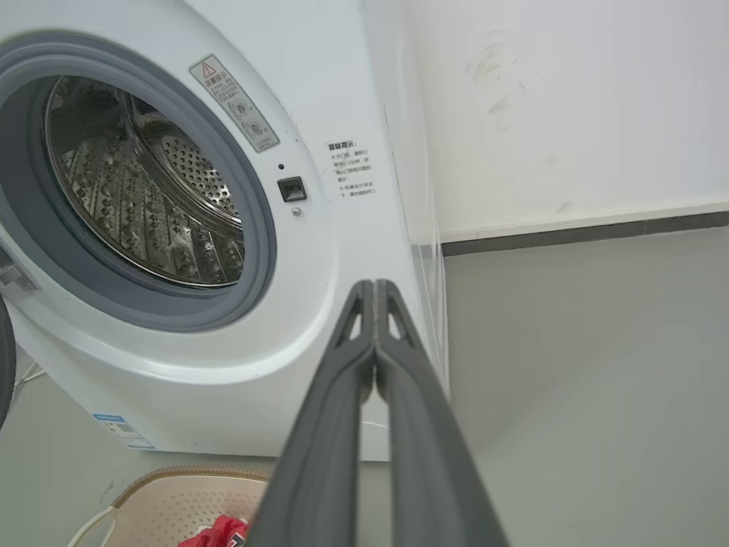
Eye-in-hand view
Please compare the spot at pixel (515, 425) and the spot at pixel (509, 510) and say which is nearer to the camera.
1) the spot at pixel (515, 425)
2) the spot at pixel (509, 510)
2
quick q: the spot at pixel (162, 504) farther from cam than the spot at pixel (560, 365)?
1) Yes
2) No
2
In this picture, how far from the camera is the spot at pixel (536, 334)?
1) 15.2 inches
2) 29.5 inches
2
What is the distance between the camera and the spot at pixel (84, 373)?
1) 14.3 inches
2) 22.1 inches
2
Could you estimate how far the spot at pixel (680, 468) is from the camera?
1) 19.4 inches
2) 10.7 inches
1
